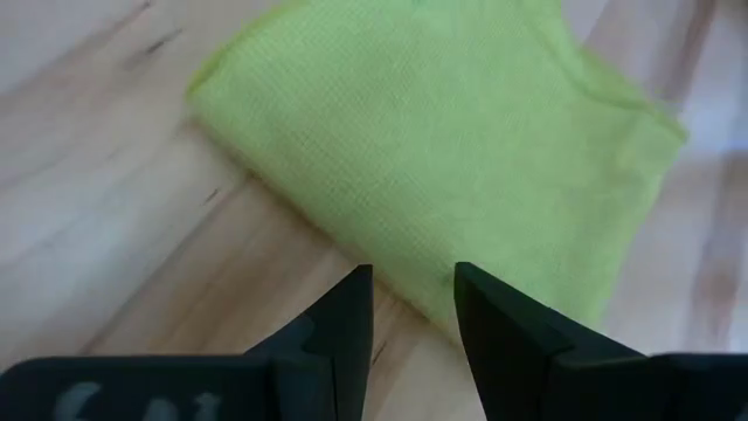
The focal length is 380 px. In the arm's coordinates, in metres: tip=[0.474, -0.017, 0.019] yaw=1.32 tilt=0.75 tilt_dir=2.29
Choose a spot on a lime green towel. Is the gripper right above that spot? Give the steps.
Lime green towel: pixel (448, 135)
Going straight down, the gripper lands at: (392, 283)
Gap right in the image ≈ 0.019 m
Gap up in the image ≈ 0.052 m
Image right, in the arm's axes = (cos(yaw), sin(yaw)) = (cos(1.32), sin(1.32)) = (0.248, 0.969)
Image up, in the arm's axes = (-sin(yaw), cos(yaw)) = (-0.969, 0.248)
Move = gap right × image right + gap up × image up = 0.019 × (0.248, 0.969) + 0.052 × (-0.969, 0.248) = (-0.046, 0.031) m
New position = tip + move = (0.474, -0.017) + (-0.046, 0.031) = (0.428, 0.014) m
Length of the move = √((-0.046)² + 0.031²) = 0.055 m
Lined up (within 0.02 m)? 0.055 ≥ 0.02, so no
